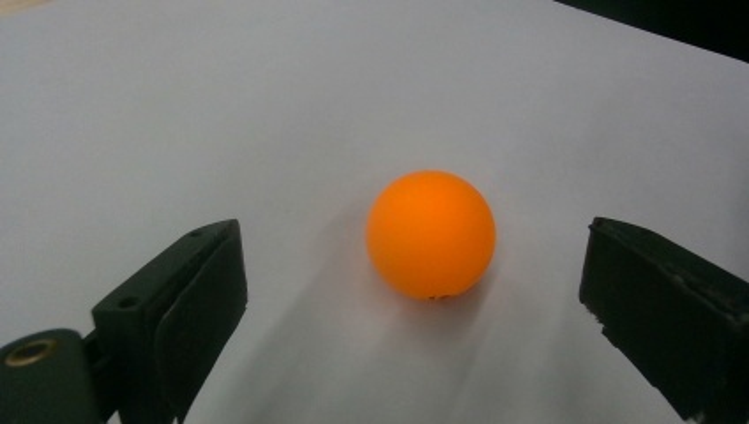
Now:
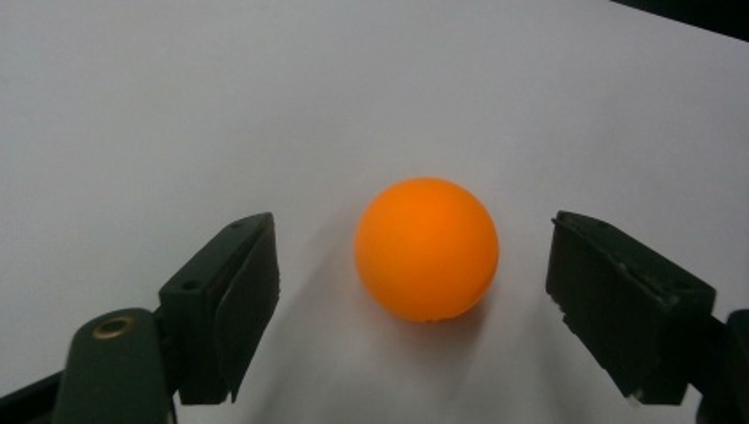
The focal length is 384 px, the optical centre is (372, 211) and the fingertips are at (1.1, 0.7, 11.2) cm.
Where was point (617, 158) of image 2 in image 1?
[609, 160]
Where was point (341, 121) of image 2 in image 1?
[348, 123]
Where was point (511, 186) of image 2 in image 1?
[510, 184]
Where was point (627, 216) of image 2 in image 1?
[621, 215]
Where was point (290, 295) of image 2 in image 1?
[303, 283]
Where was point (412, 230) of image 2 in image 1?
[418, 217]
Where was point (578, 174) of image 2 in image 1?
[572, 173]
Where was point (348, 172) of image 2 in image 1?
[356, 170]
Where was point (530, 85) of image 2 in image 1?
[529, 93]
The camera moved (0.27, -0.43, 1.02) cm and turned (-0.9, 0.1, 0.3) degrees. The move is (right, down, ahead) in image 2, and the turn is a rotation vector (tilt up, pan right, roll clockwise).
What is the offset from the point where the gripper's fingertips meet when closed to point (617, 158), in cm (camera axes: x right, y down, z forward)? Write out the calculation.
In image 1: (609, 160)
Lens distortion: small
With the camera's turn undone = (609, 160) rotated by (0.9, -0.1, -0.3) degrees = (608, 153)
Disparity in x = 608 - 617 = -9 px, too small to triangulate
Depth by eye: about 16.4 cm
Right of the camera = (x - centre x) * depth / focal length = (617 - 372) * 16.4 / 384 = 10.5 cm
Down from the camera = (y - centre y) * depth / focal length = (158 - 211) * 16.4 / 384 = -2.3 cm
Offset = (right, down, depth) - fingertips = (10.5, -2.3, 16.4) - (1.1, 0.7, 11.2) = (9.4, -3.0, 5.2) cm
Between the fingers? no
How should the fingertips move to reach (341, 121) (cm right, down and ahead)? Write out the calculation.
In image 1: (348, 123)
Lens distortion: small
With the camera's turn undone = (348, 123) rotated by (0.9, -0.1, -0.3) degrees = (347, 117)
Disparity in x = 347 - 341 = 6 px, too small to triangulate
Depth by eye: about 16.5 cm
Right of the camera = (x - centre x) * depth / focal length = (341 - 372) * 16.5 / 384 = -1.3 cm
Down from the camera = (y - centre y) * depth / focal length = (121 - 211) * 16.5 / 384 = -3.9 cm
Offset = (right, down, depth) - fingertips = (-1.3, -3.9, 16.5) - (1.1, 0.7, 11.2) = (-2.4, -4.6, 5.3) cm
Between the fingers? no
